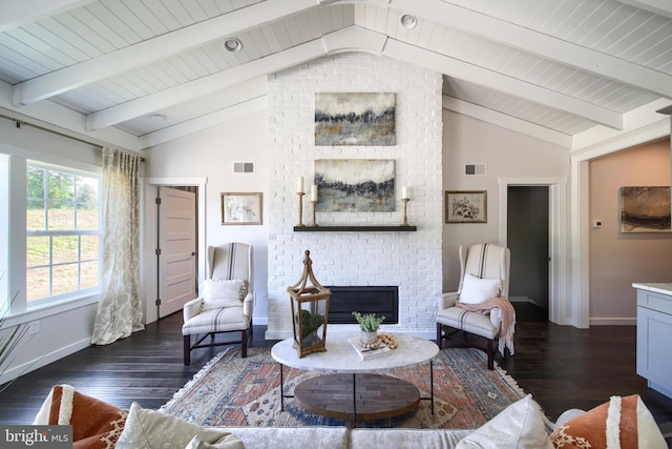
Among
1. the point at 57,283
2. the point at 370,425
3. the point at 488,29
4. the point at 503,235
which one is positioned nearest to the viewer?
the point at 370,425

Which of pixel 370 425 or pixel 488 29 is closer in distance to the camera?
pixel 370 425

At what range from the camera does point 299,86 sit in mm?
3920

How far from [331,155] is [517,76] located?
86.8 inches

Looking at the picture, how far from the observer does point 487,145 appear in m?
4.33

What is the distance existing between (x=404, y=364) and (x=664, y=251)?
449 cm

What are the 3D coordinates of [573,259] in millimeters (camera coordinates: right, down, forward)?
(3163, 461, 4250)

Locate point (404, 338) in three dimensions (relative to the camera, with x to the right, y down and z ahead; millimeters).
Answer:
(538, 888, 2502)

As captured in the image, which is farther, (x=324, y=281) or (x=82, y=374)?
(x=324, y=281)

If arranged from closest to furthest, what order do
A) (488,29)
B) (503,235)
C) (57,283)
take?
1. (488,29)
2. (57,283)
3. (503,235)

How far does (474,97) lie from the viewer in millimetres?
4117

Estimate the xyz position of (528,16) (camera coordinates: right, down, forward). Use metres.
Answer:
(1.59, -1.72, 2.64)

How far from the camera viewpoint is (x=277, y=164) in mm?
3918

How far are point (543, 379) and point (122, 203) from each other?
4.88 metres

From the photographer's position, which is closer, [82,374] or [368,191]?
[82,374]

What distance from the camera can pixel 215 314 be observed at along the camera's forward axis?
3244mm

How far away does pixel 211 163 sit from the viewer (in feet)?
14.5

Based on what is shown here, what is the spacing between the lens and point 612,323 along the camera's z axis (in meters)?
4.25

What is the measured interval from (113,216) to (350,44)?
3.47m

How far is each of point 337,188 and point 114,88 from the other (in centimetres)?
255

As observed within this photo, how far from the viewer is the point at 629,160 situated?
4219mm

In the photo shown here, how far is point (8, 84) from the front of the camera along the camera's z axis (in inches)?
109

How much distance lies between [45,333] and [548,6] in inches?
209
